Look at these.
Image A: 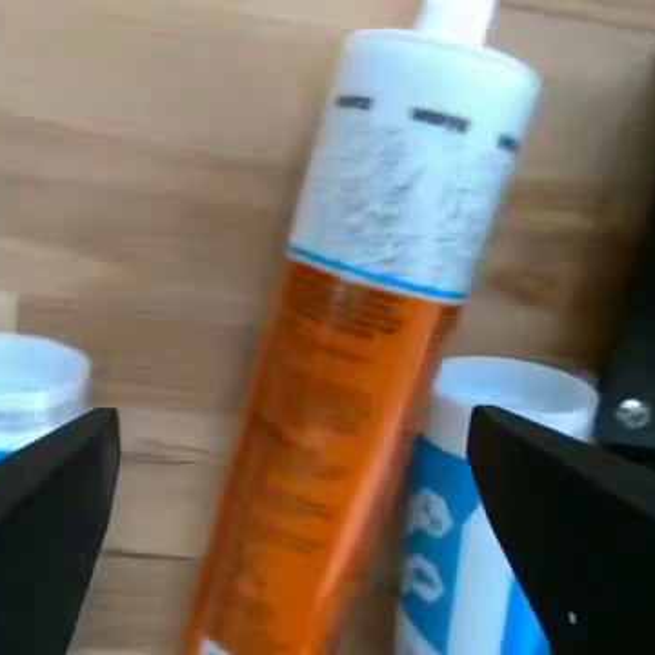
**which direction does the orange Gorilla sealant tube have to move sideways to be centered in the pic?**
left

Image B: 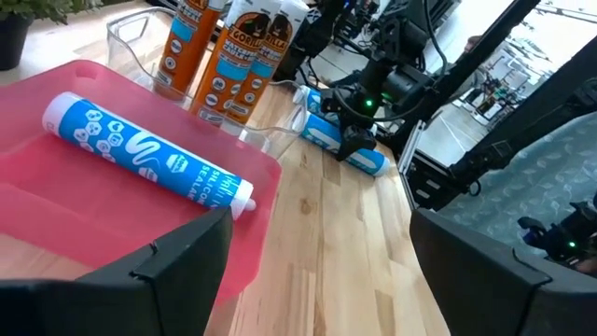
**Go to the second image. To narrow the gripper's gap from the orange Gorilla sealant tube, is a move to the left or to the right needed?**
left

